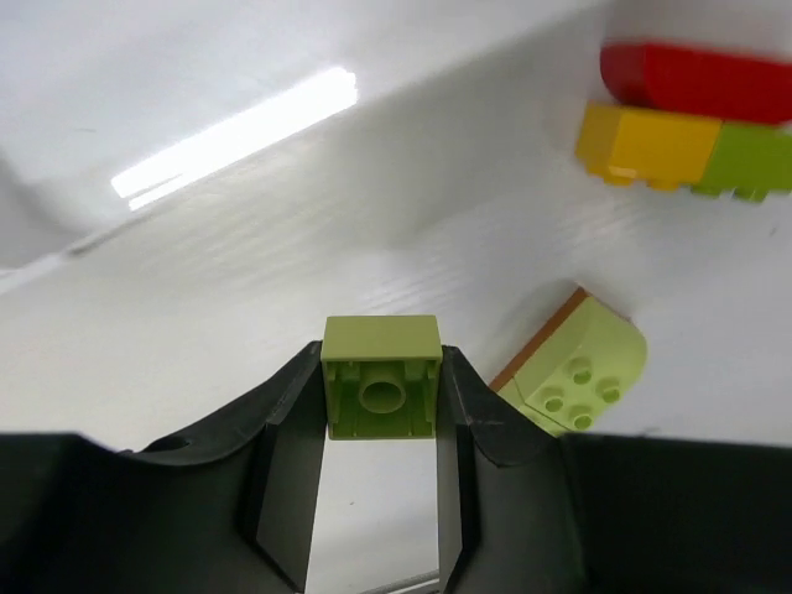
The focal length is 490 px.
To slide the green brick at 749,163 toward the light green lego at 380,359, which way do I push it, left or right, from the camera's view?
Left
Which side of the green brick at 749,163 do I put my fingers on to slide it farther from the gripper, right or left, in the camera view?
Left
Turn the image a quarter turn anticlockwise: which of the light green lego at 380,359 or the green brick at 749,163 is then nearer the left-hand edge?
The green brick
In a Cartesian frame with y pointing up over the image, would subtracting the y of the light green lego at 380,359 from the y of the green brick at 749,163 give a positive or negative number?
Positive
